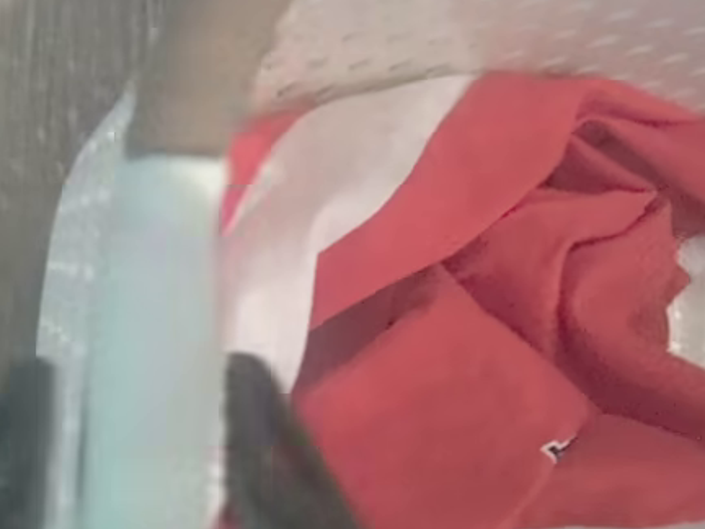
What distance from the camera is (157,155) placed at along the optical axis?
7.3cm

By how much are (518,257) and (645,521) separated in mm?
66

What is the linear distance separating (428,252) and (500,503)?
0.194 ft

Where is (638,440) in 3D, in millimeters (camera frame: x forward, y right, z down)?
(196, 62, 39)

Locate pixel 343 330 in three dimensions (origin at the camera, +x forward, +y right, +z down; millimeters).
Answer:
(197, -3, 16)

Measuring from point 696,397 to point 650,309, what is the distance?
38 millimetres

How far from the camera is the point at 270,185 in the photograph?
7.27 inches

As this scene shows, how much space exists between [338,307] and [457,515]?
5.1cm

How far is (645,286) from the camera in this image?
0.757 ft

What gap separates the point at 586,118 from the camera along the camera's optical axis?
23.3 centimetres

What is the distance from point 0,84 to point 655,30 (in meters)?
0.16

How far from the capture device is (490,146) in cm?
21.3

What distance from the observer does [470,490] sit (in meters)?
0.18

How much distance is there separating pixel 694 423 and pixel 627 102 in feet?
0.29

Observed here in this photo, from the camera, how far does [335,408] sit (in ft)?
0.61

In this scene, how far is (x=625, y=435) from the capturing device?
0.20 metres

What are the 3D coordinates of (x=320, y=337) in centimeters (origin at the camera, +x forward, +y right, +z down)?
(19.4, -0.8, 1.7)

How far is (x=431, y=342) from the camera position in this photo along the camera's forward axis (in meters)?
0.20
